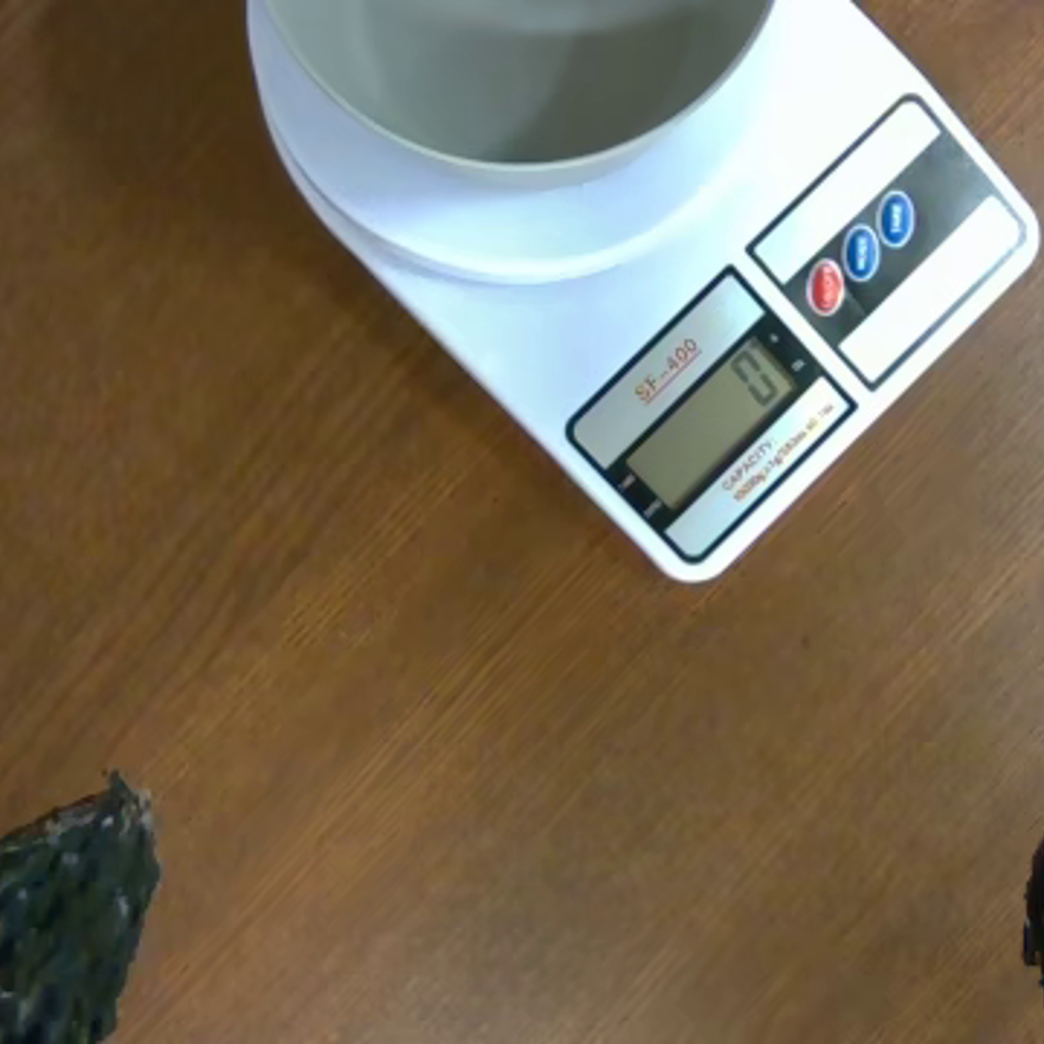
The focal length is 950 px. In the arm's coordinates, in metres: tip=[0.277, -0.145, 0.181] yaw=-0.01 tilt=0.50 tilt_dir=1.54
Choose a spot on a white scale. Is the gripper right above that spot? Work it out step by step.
White scale: at (700, 305)
Going straight down, the gripper lands at: (598, 658)
Offset right in the picture ≈ 0.029 m
Offset up in the picture ≈ 0.102 m
Picture right, in the arm's axes = (cos(yaw), sin(yaw)) = (cos(-0.01), sin(-0.01)) = (1.000, -0.010)
Picture up, in the arm's axes = (-sin(yaw), cos(yaw)) = (0.010, 1.000)
Move = offset right × picture right + offset up × picture up = 0.029 × (1.000, -0.010) + 0.102 × (0.010, 1.000) = (0.030, 0.102) m
Target = tip + move = (0.277, -0.145) + (0.030, 0.102) = (0.307, -0.043) m
Length of the move = √(0.030² + 0.102²) = 0.106 m
Lined up (within 0.02 m)? 0.106 ≥ 0.02, so no
